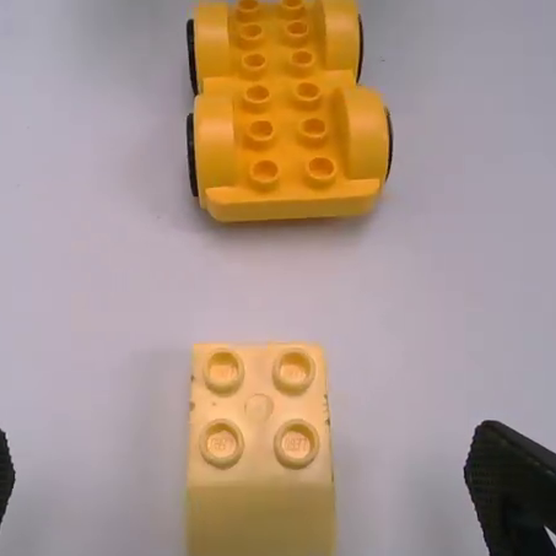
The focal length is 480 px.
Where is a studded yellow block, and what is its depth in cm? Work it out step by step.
Pixel: (259, 457)
Edge pixels: (189, 455), (330, 455)
Apparent span = 330 − 189 = 141 px
True span ≈ 3.0 cm
Distance = focal length × true span / apparent span = 480 × 3.0 / 141 = 10.2 cm
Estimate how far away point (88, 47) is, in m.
0.201
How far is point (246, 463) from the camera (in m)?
0.100
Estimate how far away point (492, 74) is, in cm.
18.6
